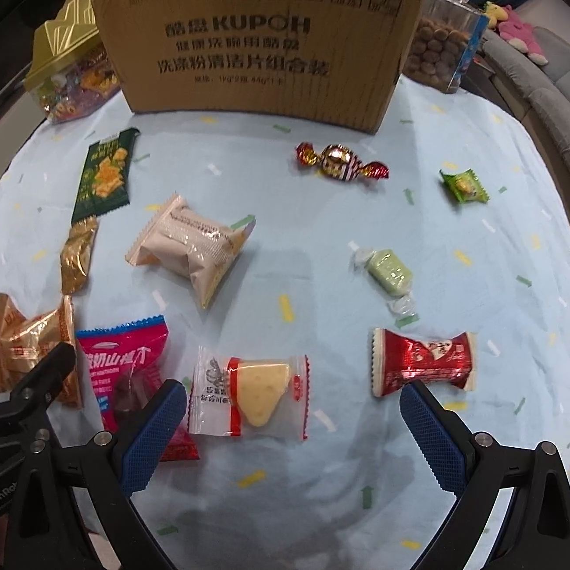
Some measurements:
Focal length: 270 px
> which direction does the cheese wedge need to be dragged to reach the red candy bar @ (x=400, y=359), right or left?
right
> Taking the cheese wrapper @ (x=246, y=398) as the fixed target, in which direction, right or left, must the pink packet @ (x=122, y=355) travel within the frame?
right
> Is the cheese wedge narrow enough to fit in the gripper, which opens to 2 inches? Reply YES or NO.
YES
